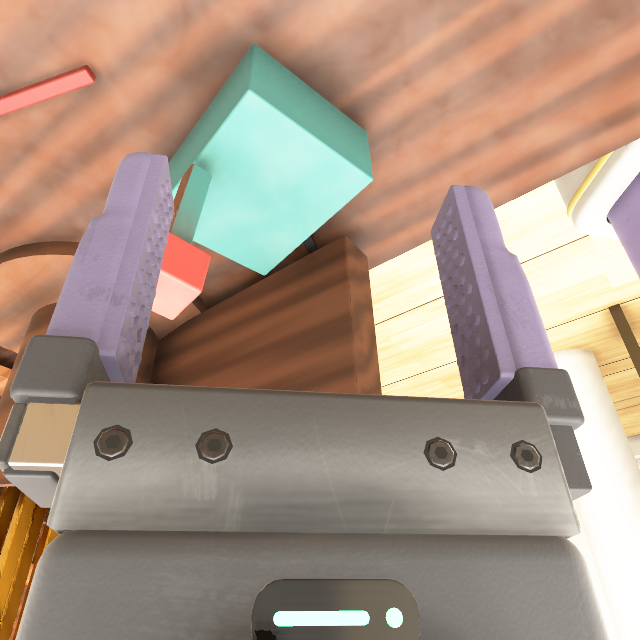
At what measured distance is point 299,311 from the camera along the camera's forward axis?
0.45 meters

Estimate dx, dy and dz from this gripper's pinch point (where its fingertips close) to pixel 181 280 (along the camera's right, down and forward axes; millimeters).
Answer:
(-72, 11, 140)

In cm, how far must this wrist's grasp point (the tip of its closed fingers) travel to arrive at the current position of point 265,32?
26.4

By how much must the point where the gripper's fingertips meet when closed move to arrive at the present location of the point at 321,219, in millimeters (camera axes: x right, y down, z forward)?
(4, -48, 265)

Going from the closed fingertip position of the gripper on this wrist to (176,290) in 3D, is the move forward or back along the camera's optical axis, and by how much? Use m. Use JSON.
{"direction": "forward", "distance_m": 0.145}

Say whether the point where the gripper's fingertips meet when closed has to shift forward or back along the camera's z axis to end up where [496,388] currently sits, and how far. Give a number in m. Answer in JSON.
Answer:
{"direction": "back", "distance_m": 0.030}

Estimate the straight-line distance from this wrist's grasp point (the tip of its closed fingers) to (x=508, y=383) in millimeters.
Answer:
67

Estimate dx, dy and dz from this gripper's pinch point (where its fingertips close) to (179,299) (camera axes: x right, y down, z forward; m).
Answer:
(-0.076, 0.020, 0.151)

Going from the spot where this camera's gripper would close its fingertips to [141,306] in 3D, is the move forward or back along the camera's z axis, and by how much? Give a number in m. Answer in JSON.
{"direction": "back", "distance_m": 0.027}

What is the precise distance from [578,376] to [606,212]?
1706 mm

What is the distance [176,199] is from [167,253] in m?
0.07

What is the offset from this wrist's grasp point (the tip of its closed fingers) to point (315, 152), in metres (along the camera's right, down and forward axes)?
(-0.001, -0.084, 0.214)

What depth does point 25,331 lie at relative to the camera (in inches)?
22.34

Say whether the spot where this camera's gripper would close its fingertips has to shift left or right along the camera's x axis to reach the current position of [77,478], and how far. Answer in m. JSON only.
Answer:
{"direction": "left", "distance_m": 0.028}

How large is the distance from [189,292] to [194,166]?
108mm

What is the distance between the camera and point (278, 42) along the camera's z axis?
33.8 centimetres

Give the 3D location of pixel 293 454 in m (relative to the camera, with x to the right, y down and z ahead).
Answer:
(-0.004, 0.018, 0.067)

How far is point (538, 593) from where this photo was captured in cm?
6.0

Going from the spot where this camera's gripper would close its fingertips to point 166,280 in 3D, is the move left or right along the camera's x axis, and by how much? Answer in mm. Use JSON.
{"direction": "left", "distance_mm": 80}

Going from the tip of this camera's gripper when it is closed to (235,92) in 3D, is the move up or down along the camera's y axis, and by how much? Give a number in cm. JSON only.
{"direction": "up", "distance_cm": 11.8}
